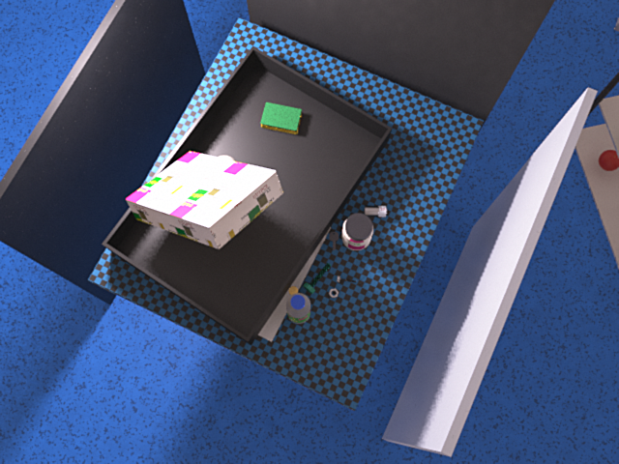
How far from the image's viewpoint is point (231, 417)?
7.354 ft

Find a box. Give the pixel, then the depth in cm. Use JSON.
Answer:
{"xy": [205, 197], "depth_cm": 141.3}

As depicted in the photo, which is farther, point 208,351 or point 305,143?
point 208,351

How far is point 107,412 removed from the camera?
2.247 metres

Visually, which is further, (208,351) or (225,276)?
(208,351)

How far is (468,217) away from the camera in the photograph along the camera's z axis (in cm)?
242.4

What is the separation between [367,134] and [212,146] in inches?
15.06

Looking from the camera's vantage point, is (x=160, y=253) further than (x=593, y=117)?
No

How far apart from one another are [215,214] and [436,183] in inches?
23.01

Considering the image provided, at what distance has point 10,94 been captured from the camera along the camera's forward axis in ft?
8.398

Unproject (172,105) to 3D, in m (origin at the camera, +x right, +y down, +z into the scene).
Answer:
(-0.422, -0.389, 2.096)

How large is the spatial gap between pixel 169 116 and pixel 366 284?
912 millimetres

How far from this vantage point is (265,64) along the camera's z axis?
1698mm

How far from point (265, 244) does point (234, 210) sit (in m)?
0.262

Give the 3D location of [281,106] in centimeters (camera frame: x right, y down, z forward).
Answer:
(-6.8, -30.8, 167.3)

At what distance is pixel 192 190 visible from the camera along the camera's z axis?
1451 mm

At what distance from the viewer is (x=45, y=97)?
2.556 metres

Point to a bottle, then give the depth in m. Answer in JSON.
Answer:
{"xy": [298, 307], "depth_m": 1.423}

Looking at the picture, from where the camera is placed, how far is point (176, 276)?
62.39 inches
